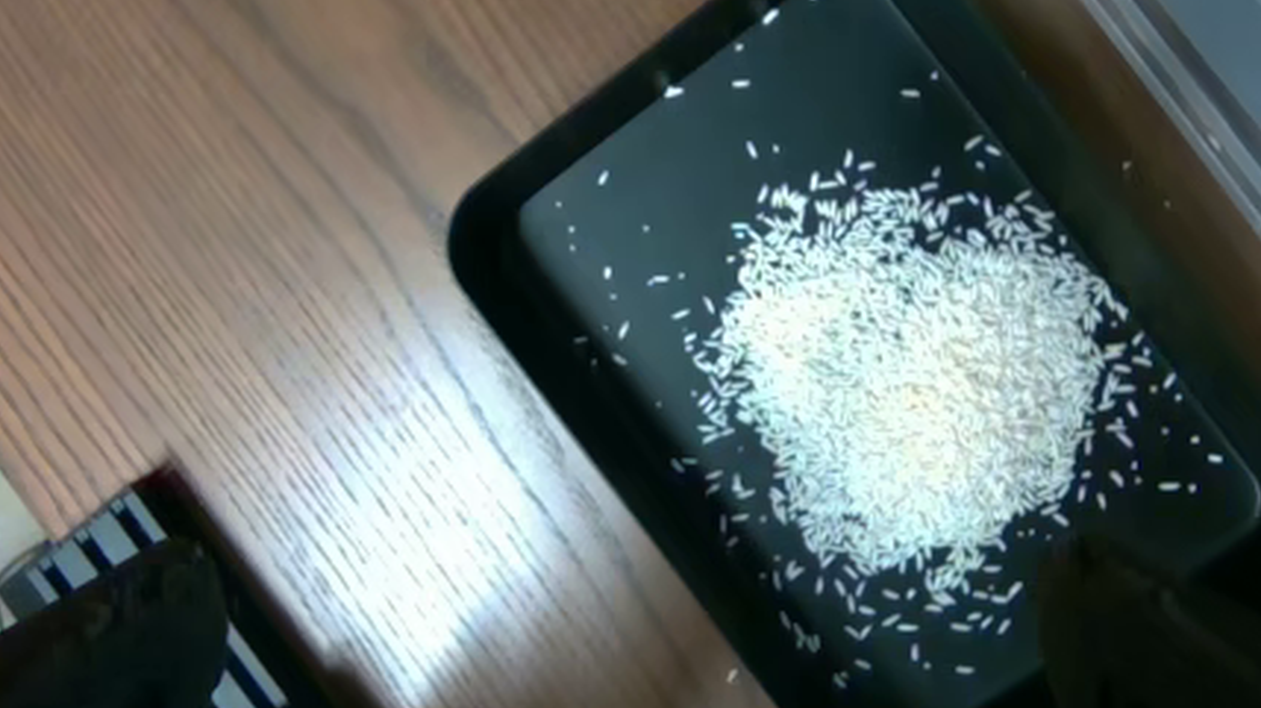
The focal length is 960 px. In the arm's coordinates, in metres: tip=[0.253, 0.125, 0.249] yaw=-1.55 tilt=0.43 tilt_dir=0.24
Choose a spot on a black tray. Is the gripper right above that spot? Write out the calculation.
Black tray: at (865, 57)
Where the gripper would land: (686, 311)
Gap right in the image ≈ 0.063 m
Gap up in the image ≈ 0.093 m
Image right, in the arm's axes = (cos(yaw), sin(yaw)) = (cos(-1.55), sin(-1.55)) = (0.021, -1.000)
Image up, in the arm's axes = (-sin(yaw), cos(yaw)) = (1.000, 0.021)
Move = gap right × image right + gap up × image up = 0.063 × (0.021, -1.000) + 0.093 × (1.000, 0.021) = (0.094, -0.061) m
Goal = tip + move = (0.253, 0.125) + (0.094, -0.061) = (0.347, 0.064) m
Distance to move = √(0.094² + (-0.061)²) = 0.112 m
Lined up (within 0.02 m)? 0.112 ≥ 0.02, so no
